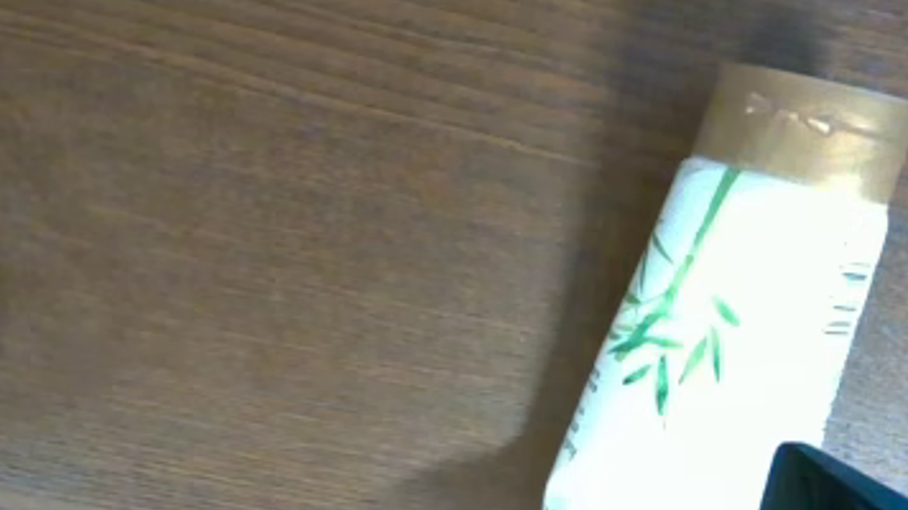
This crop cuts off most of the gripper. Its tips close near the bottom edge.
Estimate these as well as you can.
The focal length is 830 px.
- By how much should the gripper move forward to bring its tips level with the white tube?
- 10.2 cm
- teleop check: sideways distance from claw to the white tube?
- 9.5 cm right
